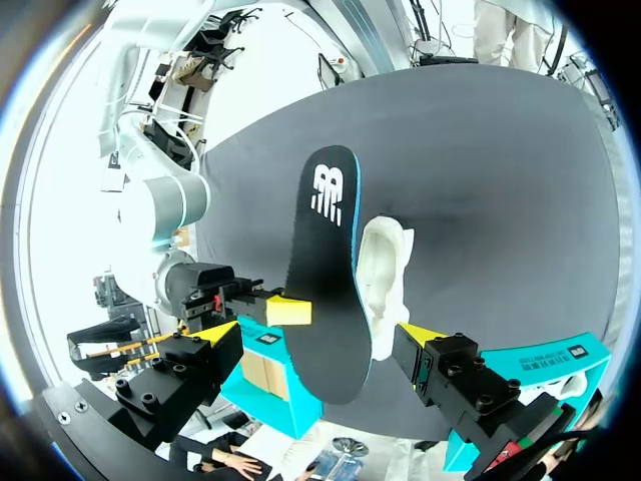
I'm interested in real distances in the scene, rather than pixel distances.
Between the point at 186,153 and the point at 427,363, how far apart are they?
2.56 metres

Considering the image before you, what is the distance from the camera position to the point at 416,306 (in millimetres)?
384

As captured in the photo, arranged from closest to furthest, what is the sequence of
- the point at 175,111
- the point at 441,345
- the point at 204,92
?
the point at 441,345, the point at 175,111, the point at 204,92

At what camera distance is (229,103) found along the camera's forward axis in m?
1.90

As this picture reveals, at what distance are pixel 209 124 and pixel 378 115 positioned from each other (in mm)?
2612

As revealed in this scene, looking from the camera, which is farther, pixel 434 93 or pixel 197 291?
pixel 434 93

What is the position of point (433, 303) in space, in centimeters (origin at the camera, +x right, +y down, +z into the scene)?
(22.7, 11.4, 36.7)

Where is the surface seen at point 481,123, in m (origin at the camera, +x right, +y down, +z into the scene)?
(0.335, -0.252, 0.284)

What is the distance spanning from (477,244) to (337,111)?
436mm

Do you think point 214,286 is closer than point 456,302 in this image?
Yes

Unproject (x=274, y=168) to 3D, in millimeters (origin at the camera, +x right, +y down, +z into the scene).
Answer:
(-122, -214, 554)

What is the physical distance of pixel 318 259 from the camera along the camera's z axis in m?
0.16

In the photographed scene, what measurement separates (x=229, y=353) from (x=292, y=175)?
1.622 ft

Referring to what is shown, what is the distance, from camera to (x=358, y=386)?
0.16m

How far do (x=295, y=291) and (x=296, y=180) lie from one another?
0.40m

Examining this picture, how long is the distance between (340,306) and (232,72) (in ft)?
10.32

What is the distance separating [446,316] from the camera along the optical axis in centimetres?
35.2

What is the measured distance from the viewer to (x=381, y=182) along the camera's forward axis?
411 millimetres

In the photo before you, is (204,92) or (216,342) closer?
(216,342)

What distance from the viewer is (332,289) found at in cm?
15.9

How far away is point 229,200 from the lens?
663 millimetres

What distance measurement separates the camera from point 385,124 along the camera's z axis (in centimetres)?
39.4

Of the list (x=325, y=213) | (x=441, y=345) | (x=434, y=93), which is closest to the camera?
(x=441, y=345)
